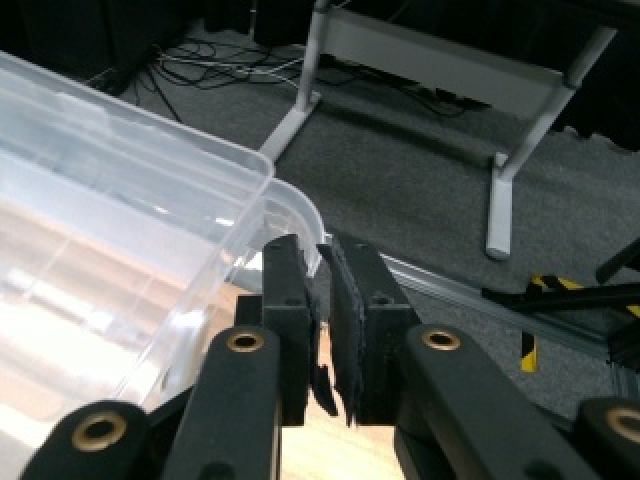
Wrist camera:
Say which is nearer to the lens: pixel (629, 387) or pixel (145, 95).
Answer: pixel (629, 387)
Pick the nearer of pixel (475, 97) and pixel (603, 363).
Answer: pixel (603, 363)
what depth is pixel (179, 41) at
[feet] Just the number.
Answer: 5.9
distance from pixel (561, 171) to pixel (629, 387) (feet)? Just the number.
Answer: 2.7
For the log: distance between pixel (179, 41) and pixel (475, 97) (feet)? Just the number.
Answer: 4.0
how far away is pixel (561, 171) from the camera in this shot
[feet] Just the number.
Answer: 5.6
